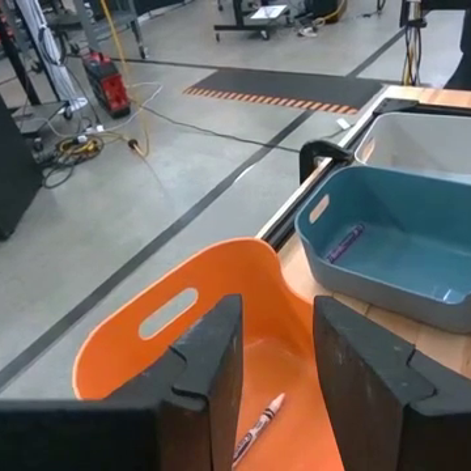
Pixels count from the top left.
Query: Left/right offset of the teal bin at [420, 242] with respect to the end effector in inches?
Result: right by 7.7 in
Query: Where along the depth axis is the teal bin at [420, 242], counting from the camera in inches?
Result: 19.2 in
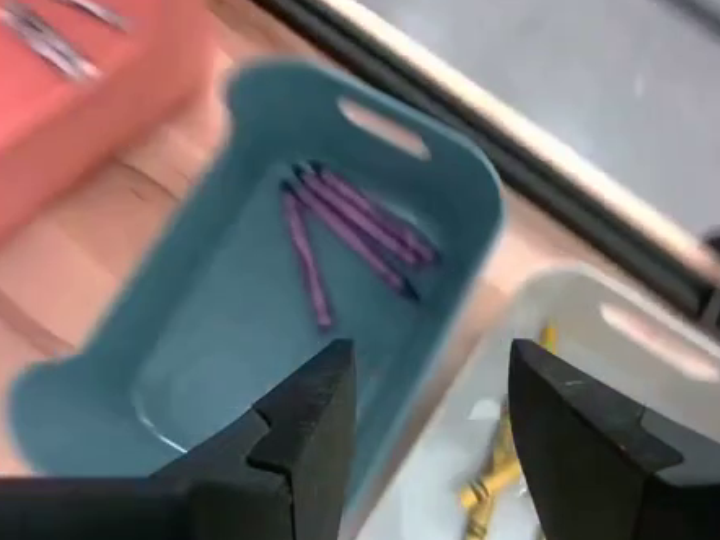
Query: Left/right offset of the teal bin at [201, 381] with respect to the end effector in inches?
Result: left by 4.5 in
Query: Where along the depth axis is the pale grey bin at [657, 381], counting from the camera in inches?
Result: 10.5 in
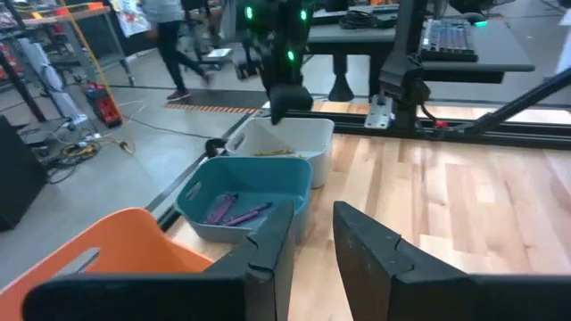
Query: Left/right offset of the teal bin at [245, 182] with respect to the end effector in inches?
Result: left by 3.6 in
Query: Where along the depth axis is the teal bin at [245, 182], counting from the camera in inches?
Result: 21.3 in
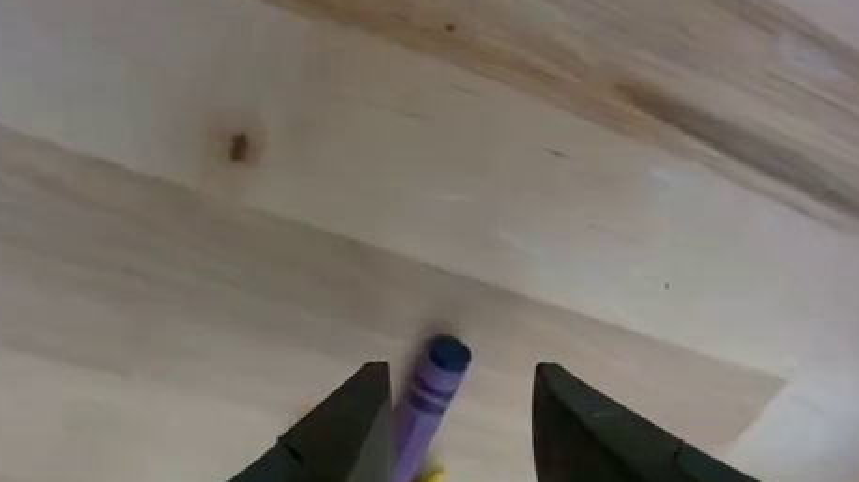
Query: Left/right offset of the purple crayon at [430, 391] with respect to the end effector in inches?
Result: left by 0.3 in
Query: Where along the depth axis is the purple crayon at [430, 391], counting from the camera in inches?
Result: 4.7 in
